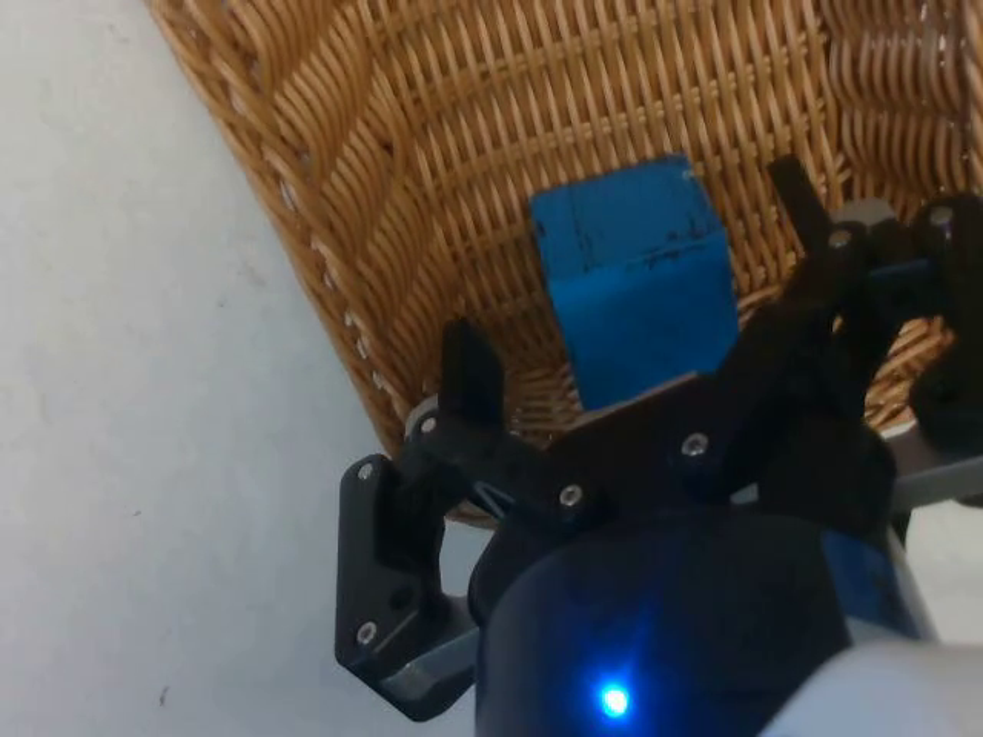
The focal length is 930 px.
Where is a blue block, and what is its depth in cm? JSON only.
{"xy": [633, 238], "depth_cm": 25.7}
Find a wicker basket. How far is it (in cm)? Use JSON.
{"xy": [393, 129], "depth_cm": 27.7}
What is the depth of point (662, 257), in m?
0.249
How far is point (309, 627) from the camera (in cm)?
43.0
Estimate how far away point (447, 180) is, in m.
0.291
